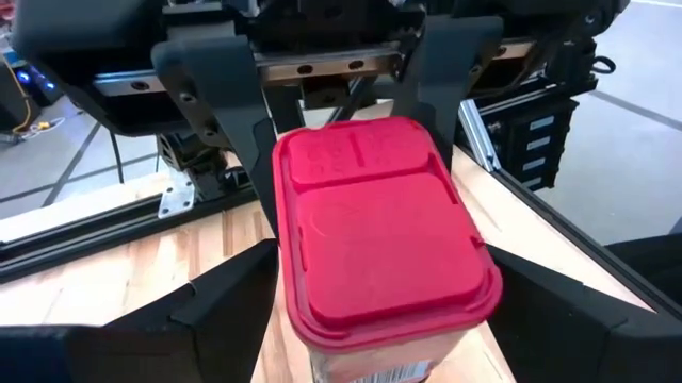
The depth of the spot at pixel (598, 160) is 160 centimetres.
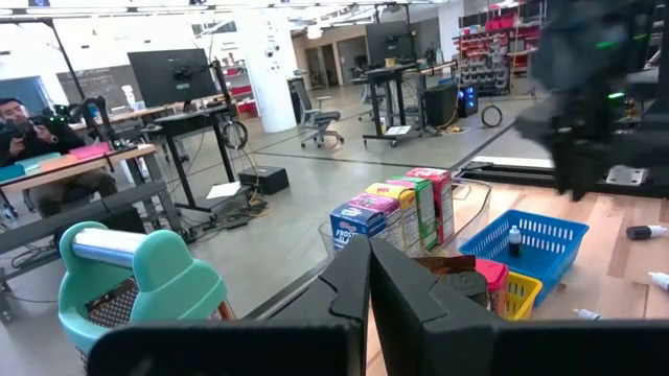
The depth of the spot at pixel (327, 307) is 6 centimetres.
